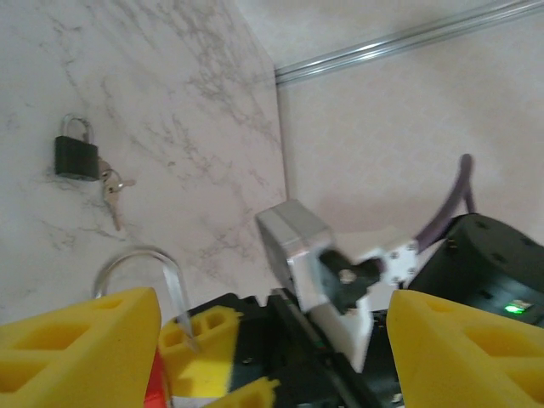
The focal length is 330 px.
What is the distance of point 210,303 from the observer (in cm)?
19.6

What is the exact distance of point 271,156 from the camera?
27.96 inches

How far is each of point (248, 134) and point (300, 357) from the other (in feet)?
1.603

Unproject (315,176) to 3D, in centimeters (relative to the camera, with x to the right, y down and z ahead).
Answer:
(10.8, -6.3, 80.7)

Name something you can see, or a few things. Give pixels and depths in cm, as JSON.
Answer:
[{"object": "small black padlock", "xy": [77, 157], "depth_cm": 24.3}]

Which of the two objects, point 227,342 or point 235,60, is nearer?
point 227,342

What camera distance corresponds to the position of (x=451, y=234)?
174 mm

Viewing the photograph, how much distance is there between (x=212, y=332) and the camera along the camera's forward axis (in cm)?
17.6

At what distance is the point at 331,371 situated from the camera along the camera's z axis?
0.157 m

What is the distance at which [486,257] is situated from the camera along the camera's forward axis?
15.5cm

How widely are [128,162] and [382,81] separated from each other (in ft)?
2.197

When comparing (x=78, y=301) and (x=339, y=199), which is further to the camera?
(x=339, y=199)

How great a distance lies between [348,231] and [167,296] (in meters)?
0.507

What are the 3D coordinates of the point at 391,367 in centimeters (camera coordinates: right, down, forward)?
(6.6, 9.1, 18.1)

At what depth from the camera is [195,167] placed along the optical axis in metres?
0.418

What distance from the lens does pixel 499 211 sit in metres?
0.655

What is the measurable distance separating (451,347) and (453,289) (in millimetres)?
118

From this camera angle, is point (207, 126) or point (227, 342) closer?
point (227, 342)
